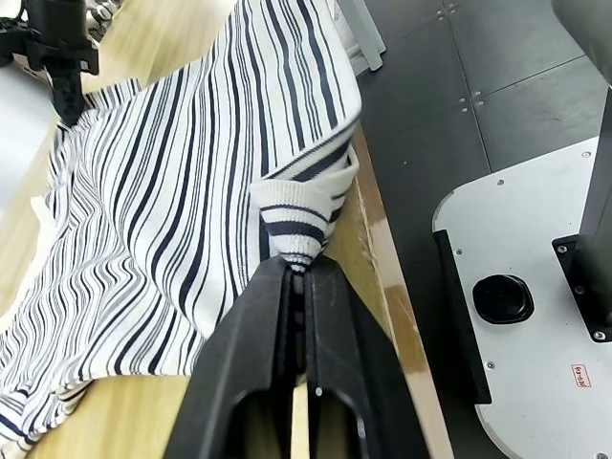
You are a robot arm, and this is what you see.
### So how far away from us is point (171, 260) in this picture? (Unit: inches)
roughly 5.9 in

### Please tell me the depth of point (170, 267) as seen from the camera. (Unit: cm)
roughly 14.7 cm

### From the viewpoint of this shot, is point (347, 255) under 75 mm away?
no

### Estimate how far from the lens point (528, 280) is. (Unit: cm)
roughly 47.2 cm

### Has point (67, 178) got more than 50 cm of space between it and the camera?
no

